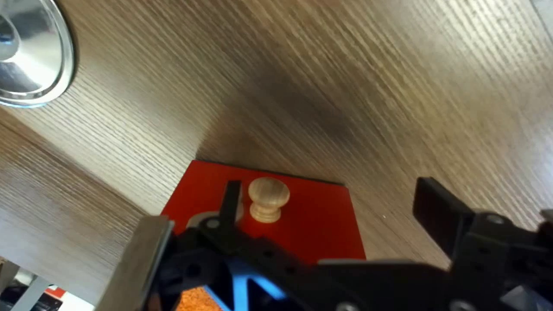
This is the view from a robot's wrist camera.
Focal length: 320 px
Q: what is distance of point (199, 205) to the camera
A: approximately 18.1 cm
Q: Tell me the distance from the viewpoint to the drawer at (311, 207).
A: approximately 19.7 cm
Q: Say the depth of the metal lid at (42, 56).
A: approximately 19.7 cm
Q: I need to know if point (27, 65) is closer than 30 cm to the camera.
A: yes
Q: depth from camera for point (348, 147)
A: approximately 21.5 cm
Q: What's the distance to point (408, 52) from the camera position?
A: approximately 17.9 cm
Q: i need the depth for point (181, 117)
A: approximately 21.6 cm
